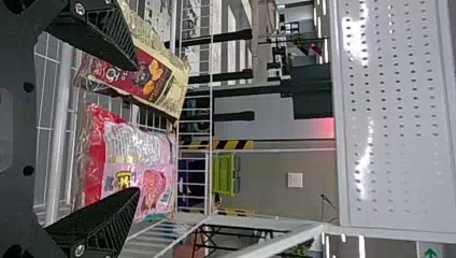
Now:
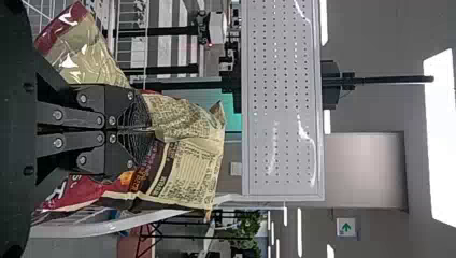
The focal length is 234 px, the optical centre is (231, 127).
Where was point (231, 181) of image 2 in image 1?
[289, 192]
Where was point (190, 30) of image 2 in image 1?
[248, 34]
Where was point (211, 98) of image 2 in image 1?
[268, 103]
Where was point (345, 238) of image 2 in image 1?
out of view
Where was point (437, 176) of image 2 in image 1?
out of view
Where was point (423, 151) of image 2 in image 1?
out of view
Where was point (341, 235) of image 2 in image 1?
out of view
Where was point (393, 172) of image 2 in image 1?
out of view
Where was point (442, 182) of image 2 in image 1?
out of view
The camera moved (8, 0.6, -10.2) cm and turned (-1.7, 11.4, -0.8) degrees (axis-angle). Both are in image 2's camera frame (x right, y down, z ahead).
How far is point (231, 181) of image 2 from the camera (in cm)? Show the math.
Same point in image 1: (289, 192)
Lens distortion: small
Corrected for the turn = (289, 192) rotated by (1.7, -11.4, 0.8) degrees = (240, 183)
Disparity in x = 240 − 231 = 9 px, too small to triangulate
Depth ≈ 219.6 cm
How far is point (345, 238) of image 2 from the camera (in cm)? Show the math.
Same point in image 1: out of view, so can't triangulate
Depth ≈ 302.0 cm
